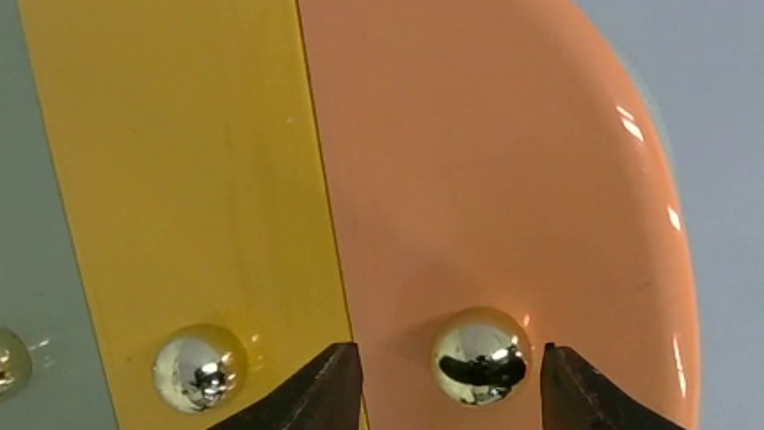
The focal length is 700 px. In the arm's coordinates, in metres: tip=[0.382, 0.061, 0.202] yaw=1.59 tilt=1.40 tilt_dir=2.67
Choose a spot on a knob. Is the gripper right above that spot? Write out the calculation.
Knob: at (480, 358)
Where the gripper would land: (447, 359)
Error right in the picture ≈ 0.004 m
Error up in the picture ≈ 0.001 m
Picture right, in the arm's axes = (cos(yaw), sin(yaw)) = (cos(1.59), sin(1.59)) = (-0.019, 1.000)
Picture up, in the arm's axes = (-sin(yaw), cos(yaw)) = (-1.000, -0.019)
Move = error right * picture right + error up * picture up = 0.004 * (-0.019, 1.000) + 0.001 * (-1.000, -0.019) = (-0.001, 0.004) m
Goal = tip + move = (0.382, 0.061) + (-0.001, 0.004) = (0.381, 0.065) m
Length of the move = sqrt((-0.001)^2 + 0.004^2) = 0.004 m
Lined up (within 0.02 m)? 0.004 < 0.02, so yes
